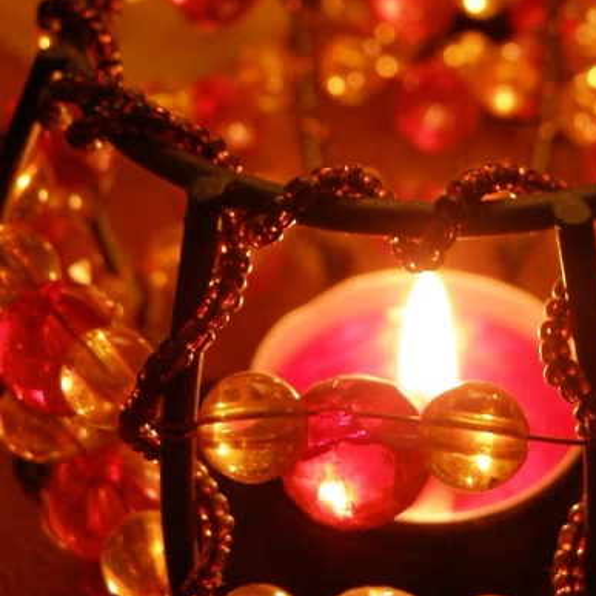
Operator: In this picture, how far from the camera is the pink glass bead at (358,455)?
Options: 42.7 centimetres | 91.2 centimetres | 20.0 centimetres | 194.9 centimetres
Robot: 20.0 centimetres
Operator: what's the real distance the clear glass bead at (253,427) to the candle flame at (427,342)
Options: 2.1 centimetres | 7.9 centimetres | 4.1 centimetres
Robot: 4.1 centimetres
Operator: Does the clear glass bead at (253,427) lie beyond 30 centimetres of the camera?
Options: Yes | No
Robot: No
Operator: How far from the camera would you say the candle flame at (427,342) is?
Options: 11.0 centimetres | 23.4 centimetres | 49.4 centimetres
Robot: 23.4 centimetres
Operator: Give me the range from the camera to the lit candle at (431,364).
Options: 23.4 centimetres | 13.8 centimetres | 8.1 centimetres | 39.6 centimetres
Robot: 23.4 centimetres
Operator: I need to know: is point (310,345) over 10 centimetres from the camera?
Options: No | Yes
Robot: Yes
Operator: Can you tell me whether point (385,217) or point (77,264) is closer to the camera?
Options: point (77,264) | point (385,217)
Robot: point (385,217)
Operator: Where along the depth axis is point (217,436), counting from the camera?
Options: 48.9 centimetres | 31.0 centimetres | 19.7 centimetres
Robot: 19.7 centimetres
